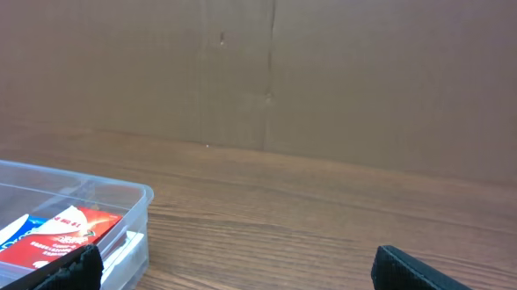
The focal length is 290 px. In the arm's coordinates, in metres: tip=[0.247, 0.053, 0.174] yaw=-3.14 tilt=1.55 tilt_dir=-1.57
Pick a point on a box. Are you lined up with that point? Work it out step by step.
Box: pixel (13, 189)
Going straight down, the gripper lands: below the picture
Gap right in the picture ≈ -0.284 m
Gap up in the picture ≈ 0.241 m
Picture right, in the arm's axes = (cos(yaw), sin(yaw)) = (cos(-3.14), sin(-3.14)) = (-1.000, -0.002)
Picture up, in the arm's axes = (-sin(yaw), cos(yaw)) = (0.002, -1.000)
Move = gap right × picture right + gap up × picture up = -0.284 × (-1.000, -0.002) + 0.241 × (0.002, -1.000) = (0.284, -0.240) m
Target = tip + move = (0.247, 0.053) + (0.284, -0.240) = (0.531, -0.187) m
Length of the move = √(0.284² + (-0.240)²) = 0.372 m
Lined up (within 0.02 m)? 0.372 ≥ 0.02, so no
